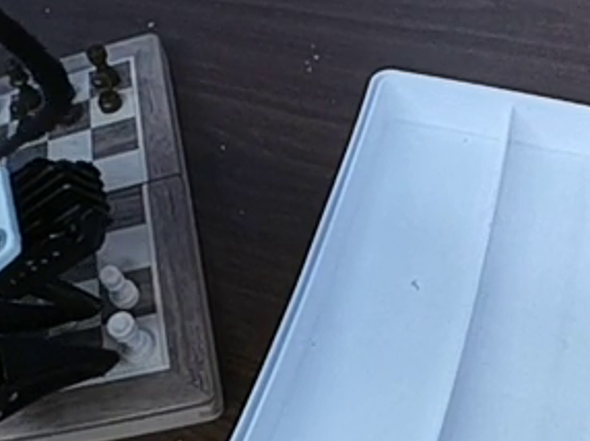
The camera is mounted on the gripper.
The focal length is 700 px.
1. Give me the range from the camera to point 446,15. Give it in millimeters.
About 503mm
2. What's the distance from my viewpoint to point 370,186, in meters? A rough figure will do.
About 0.41m
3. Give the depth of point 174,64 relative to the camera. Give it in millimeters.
About 505mm
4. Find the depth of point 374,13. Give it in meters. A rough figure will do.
About 0.51m
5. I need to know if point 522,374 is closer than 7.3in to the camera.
No
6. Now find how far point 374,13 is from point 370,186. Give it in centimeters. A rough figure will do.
About 17cm
